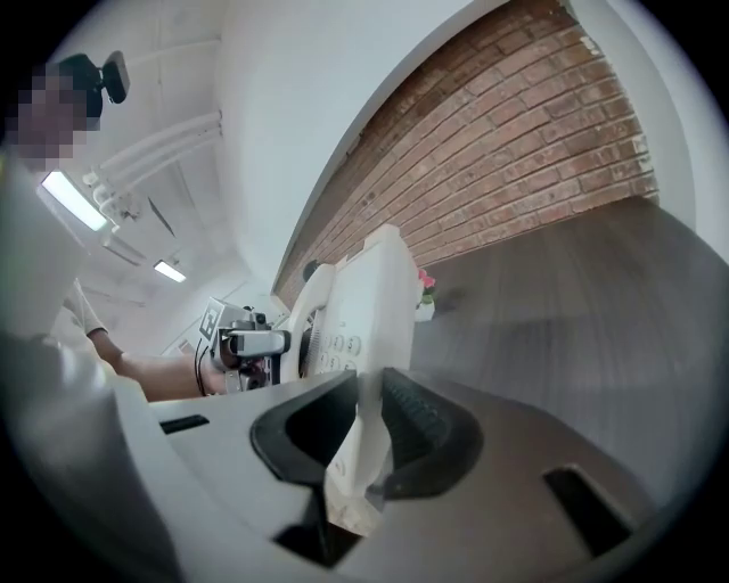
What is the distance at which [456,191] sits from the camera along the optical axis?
1.821 feet

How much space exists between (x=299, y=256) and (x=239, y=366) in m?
1.75

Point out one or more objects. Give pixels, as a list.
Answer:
- phone [362,342]

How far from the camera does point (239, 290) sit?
3782 mm

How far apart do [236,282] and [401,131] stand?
15.777 feet

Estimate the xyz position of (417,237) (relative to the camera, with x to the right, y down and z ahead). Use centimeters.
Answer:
(23.0, -23.7, 78.8)

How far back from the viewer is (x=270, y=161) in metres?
0.86

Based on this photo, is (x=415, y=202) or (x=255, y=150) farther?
(x=255, y=150)

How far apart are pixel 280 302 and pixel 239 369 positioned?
14.815 ft

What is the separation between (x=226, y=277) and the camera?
3.63 m

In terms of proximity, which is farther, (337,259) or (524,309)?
(337,259)

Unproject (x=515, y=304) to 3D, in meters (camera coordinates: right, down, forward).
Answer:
(0.316, 0.039, 0.305)

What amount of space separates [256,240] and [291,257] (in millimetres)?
626

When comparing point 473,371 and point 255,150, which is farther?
point 255,150

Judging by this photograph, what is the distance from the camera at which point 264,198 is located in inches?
47.25

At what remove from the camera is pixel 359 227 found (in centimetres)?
98.4

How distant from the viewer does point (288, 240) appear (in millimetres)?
1387

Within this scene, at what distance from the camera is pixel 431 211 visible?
26.24 inches
